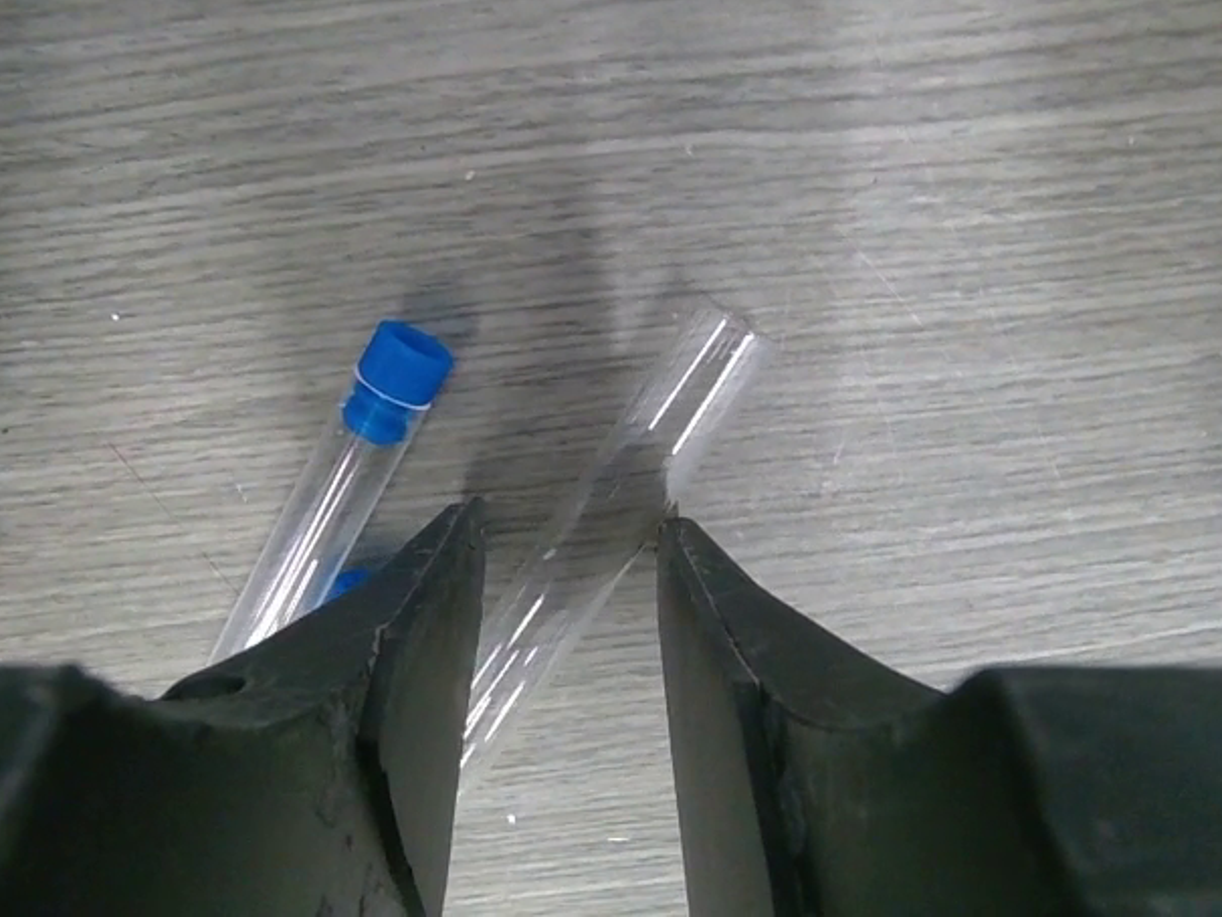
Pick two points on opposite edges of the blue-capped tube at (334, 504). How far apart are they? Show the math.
Physical size ≈ 1.3 cm
Edges: (296, 485), (367, 521)
Apparent size = √((367 − 296)² + (521 − 485)²) = 80 px
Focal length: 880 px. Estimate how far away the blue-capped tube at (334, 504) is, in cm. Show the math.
Depth = focal length × physical size ÷ apparent size = 880 × 1.3 ÷ 80 = 14.3 cm
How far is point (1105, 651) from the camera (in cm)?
16.4
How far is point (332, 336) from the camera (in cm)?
14.1
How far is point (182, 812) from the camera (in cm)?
4.6
